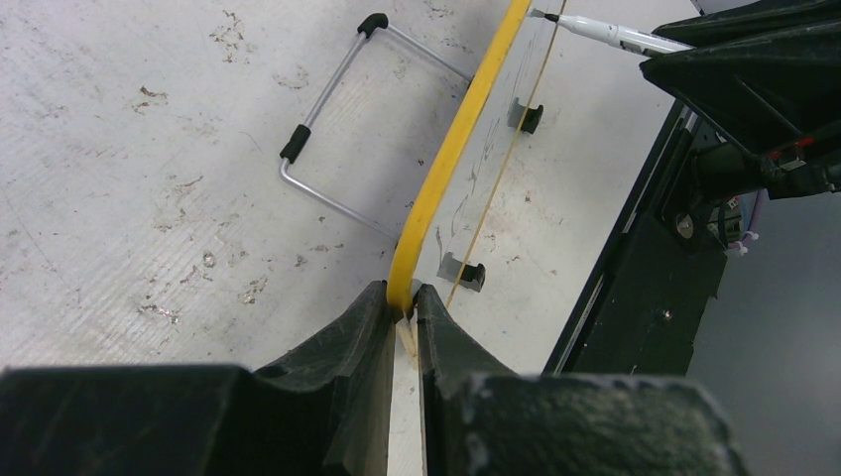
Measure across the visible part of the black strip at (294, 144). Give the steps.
Real size ≈ 2.6 cm
Endpoints: (286, 158), (306, 127)
Size in the image = √((306 - 286)² + (158 - 127)²) = 37 px
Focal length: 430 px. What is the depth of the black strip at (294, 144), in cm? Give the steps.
Depth = focal length · real size / size in the image = 430 · 2.6 / 37 = 30.2 cm
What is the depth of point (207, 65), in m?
0.28
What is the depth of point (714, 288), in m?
0.49
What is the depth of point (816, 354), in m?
0.57
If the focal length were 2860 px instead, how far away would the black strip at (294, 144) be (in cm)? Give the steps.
Depth = focal length · real size / size in the image = 2860 · 2.6 / 37 = 201.0 cm
